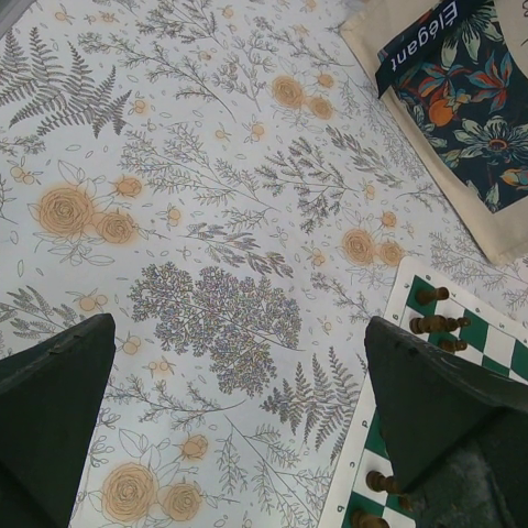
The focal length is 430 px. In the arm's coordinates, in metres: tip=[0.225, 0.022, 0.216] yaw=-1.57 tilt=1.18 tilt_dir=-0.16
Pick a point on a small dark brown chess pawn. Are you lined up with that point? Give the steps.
Small dark brown chess pawn: at (378, 483)
Going straight down, the gripper lands at: (145, 362)
Offset right in the image ~ 0.210 m
Offset up in the image ~ -0.099 m
Image right, in the arm's axes = (cos(yaw), sin(yaw)) = (cos(-1.57), sin(-1.57)) = (0.001, -1.000)
Image up, in the arm's axes = (-sin(yaw), cos(yaw)) = (1.000, 0.001)
Move = offset right * image right + offset up * image up = 0.210 * (0.001, -1.000) + (-0.099) * (1.000, 0.001) = (-0.099, -0.210) m
Goal = tip + move = (0.225, 0.022) + (-0.099, -0.210) = (0.126, -0.188) m
Distance to move = sqrt((-0.099)**2 + (-0.210)**2) = 0.232 m
Lined up (within 0.02 m)? 0.232 >= 0.02, so no
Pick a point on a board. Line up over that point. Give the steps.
Board: at (501, 345)
Going straight down, the gripper lands at: (145, 362)
Offset right in the image ~ 0.390 m
Offset up in the image ~ 0.030 m
Image right, in the arm's axes = (cos(yaw), sin(yaw)) = (cos(-1.57), sin(-1.57)) = (0.001, -1.000)
Image up, in the arm's axes = (-sin(yaw), cos(yaw)) = (1.000, 0.001)
Move = offset right * image right + offset up * image up = 0.390 * (0.001, -1.000) + 0.030 * (1.000, 0.001) = (0.030, -0.390) m
Goal = tip + move = (0.225, 0.022) + (0.030, -0.390) = (0.255, -0.368) m
Distance to move = sqrt(0.030**2 + (-0.390)**2) = 0.391 m
Already lined up (within 0.02 m)? 0.391 >= 0.02, so no
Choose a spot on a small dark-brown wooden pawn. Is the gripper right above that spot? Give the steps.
Small dark-brown wooden pawn: at (425, 296)
Going straight down, the gripper lands at: (145, 362)
Offset right in the image ~ 0.284 m
Offset up in the image ~ 0.076 m
Image right, in the arm's axes = (cos(yaw), sin(yaw)) = (cos(-1.57), sin(-1.57)) = (0.001, -1.000)
Image up, in the arm's axes = (-sin(yaw), cos(yaw)) = (1.000, 0.001)
Move = offset right * image right + offset up * image up = 0.284 * (0.001, -1.000) + 0.076 * (1.000, 0.001) = (0.076, -0.284) m
Goal = tip + move = (0.225, 0.022) + (0.076, -0.284) = (0.301, -0.262) m
Distance to move = sqrt(0.076**2 + (-0.284)**2) = 0.294 m
Lined up (within 0.02 m)? 0.294 >= 0.02, so no
